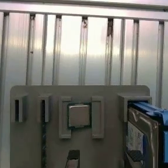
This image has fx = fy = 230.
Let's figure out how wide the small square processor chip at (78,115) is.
From the image, the width of the small square processor chip at (78,115) is estimated at 3.1 cm.
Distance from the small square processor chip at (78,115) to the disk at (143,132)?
Straight-line distance, the disk at (143,132) to the small square processor chip at (78,115): 11.8 cm.
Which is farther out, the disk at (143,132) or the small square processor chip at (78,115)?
Looking at the disk at (143,132) and the small square processor chip at (78,115), the one further back is the small square processor chip.
